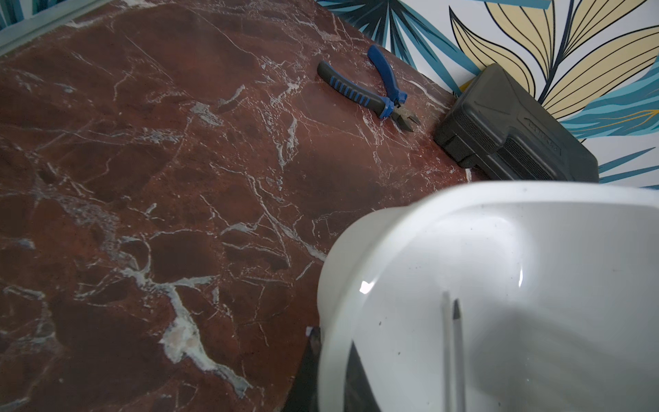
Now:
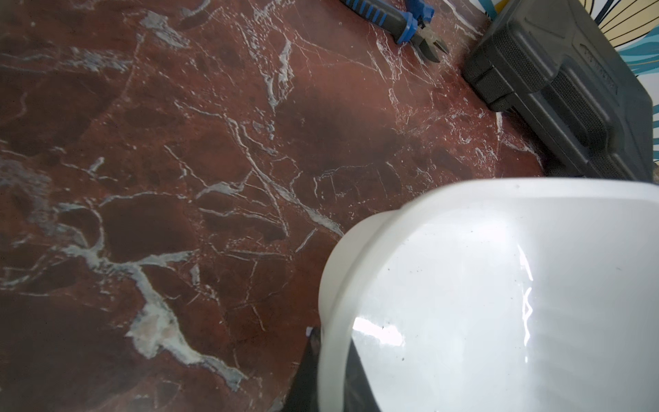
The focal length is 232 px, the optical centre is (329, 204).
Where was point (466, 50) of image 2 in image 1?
[436, 120]
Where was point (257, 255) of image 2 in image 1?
[265, 281]
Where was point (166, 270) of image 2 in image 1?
[194, 290]
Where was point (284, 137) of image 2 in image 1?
[289, 189]
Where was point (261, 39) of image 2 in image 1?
[274, 118]
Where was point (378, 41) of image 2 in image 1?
[364, 117]
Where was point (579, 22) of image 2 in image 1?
[523, 102]
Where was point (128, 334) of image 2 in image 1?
[160, 341]
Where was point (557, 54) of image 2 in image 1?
[504, 126]
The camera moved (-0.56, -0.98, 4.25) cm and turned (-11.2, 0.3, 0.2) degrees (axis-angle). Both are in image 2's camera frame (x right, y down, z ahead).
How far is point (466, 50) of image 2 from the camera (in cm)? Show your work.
Match in image 1: (436, 120)
Lens distortion: small, but non-square pixels can throw off triangulation
Estimated depth ≈ 29.0 cm
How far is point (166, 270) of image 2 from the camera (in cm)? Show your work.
Match in image 1: (194, 290)
Lens distortion: small
Corrected for the turn = (194, 290) rotated by (11.2, -0.3, -0.2) degrees = (199, 242)
Parallax in x = 199 − 166 = 33 px
Pixels from centre = 199 − 329 = -130 px
Depth = (focal length × move right − pixels from centre × move ahead) ÷ parallax = (232 × (-0.56) − (-130) × 4.25) ÷ 33 = (-129.92 − (-552.5)) ÷ 33 = 422.58 ÷ 33 = 12.8 cm
